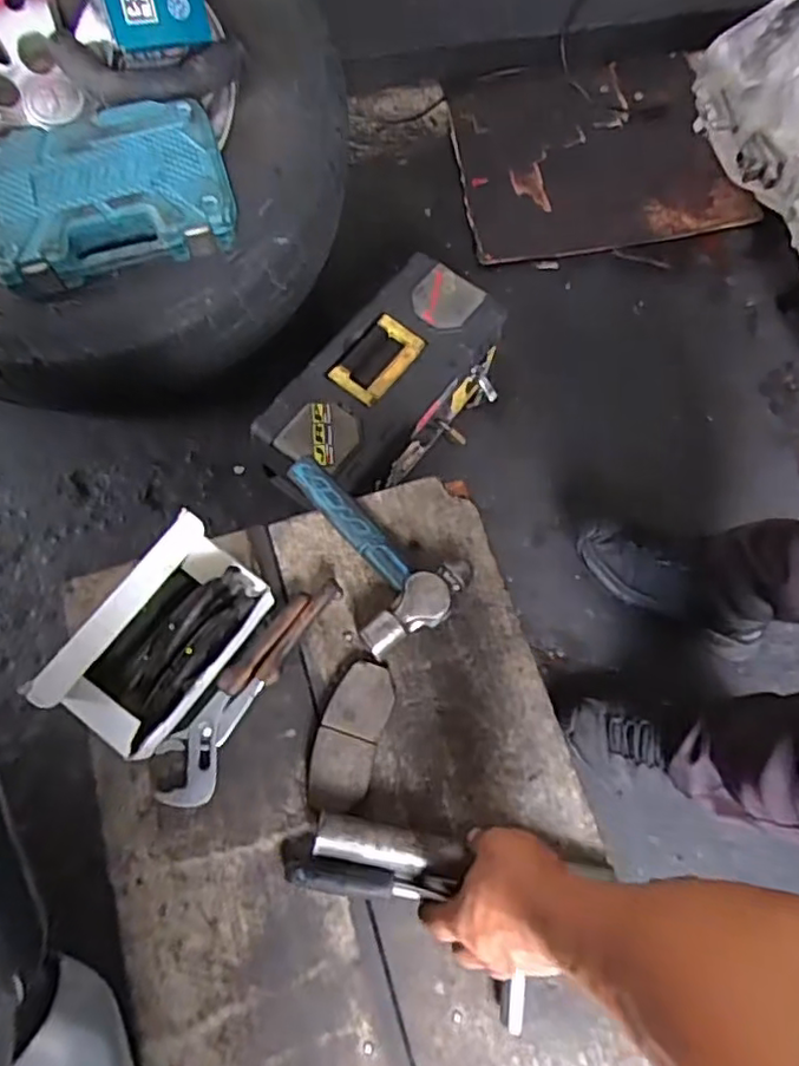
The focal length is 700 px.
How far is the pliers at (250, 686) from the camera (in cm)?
61.9
